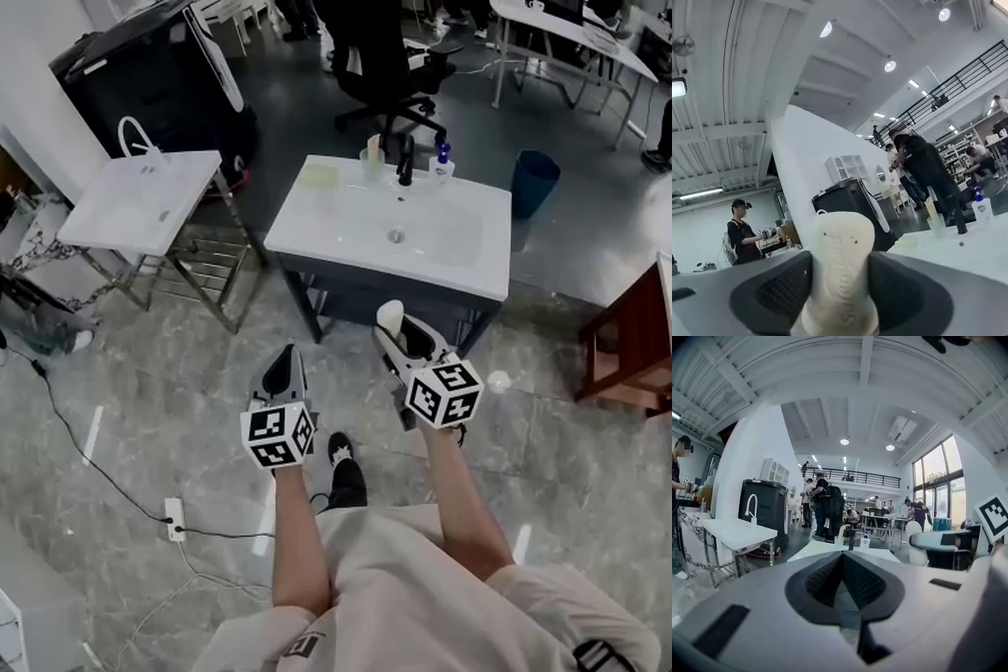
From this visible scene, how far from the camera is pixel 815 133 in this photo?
3394mm

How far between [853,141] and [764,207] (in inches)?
131.00

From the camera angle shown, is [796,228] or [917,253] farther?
[796,228]

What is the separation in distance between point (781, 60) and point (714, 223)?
14.494 feet

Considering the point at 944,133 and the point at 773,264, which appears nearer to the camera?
the point at 773,264

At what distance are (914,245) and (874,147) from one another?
13.693ft

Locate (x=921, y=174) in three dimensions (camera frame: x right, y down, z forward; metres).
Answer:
(0.784, 0.056, 1.241)

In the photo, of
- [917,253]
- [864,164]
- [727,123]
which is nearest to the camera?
[917,253]

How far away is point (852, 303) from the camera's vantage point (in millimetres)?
69

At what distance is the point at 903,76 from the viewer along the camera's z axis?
497.2cm

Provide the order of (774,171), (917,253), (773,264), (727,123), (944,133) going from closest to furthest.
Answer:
(773,264) → (917,253) → (727,123) → (774,171) → (944,133)

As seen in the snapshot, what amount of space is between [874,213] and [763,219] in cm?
359.1

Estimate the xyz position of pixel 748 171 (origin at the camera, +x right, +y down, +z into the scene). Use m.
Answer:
(-2.397, 0.070, 3.297)

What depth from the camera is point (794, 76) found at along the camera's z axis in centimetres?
145.8

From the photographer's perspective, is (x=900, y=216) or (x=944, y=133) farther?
(x=944, y=133)

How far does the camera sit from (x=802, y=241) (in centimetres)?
148.2

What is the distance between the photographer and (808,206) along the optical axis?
1.61 metres

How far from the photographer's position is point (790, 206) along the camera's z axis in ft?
5.33

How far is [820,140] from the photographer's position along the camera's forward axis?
11.119 ft

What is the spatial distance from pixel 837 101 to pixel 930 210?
7.02m

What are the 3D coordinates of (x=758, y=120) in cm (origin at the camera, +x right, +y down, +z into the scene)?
(-138.5, -82.8, 218.0)

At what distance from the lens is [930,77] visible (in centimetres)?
471.9

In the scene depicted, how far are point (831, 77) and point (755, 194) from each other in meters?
5.24
